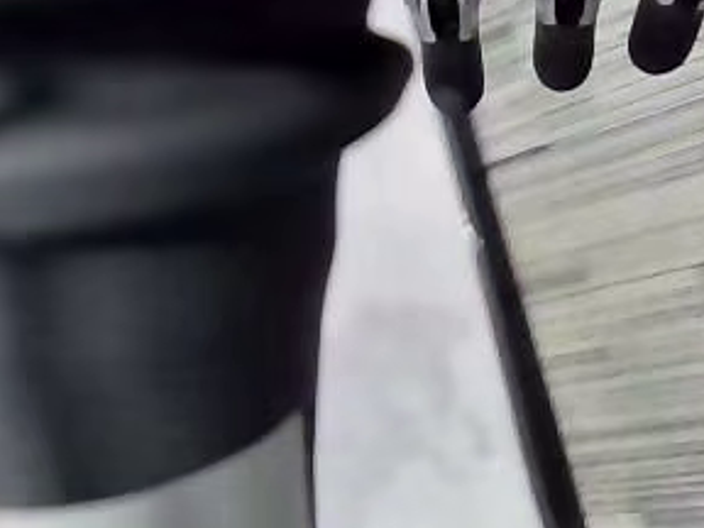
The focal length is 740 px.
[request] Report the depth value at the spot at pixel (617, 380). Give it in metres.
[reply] roughly 0.629 m
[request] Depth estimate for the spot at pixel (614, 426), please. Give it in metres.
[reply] roughly 0.632 m
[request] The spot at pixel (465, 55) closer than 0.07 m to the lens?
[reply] no
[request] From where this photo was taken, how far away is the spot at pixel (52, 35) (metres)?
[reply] roughly 0.050 m
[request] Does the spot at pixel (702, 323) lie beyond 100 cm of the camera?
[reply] no
